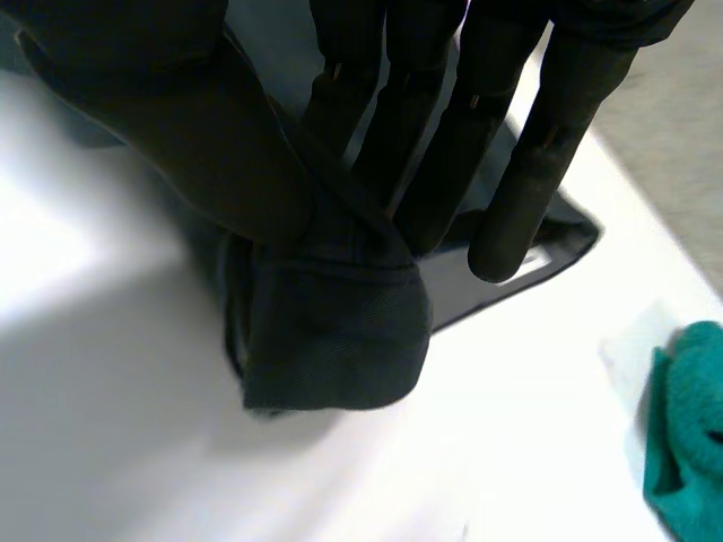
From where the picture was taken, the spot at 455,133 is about 0.131 m away.
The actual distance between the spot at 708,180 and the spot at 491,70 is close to 0.629 m.
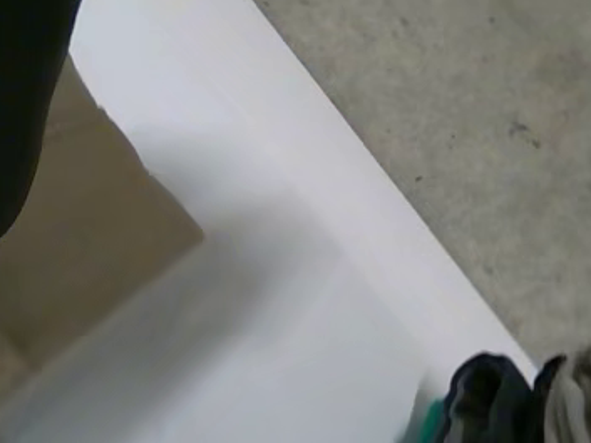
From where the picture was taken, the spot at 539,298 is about 0.530 m away.
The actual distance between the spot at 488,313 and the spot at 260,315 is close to 0.308 m.
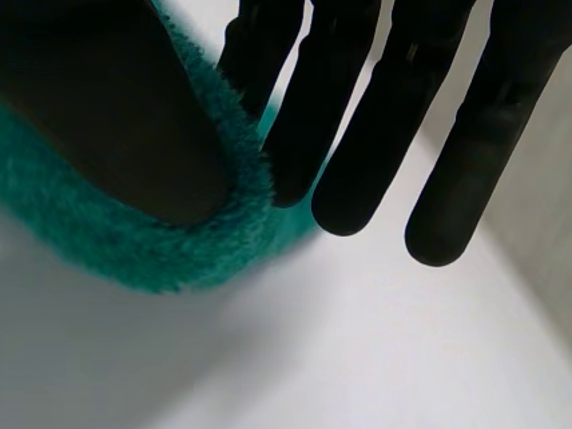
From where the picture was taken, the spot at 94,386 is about 0.149 m away.
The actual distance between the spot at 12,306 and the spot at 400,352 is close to 0.208 m.
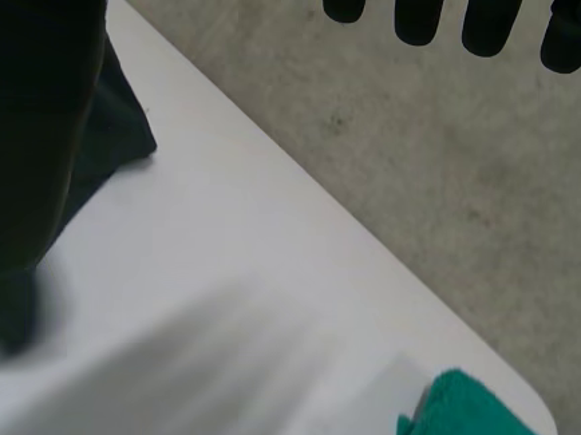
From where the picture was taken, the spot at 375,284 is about 0.557 m away.
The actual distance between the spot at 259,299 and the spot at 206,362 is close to 0.090 m.
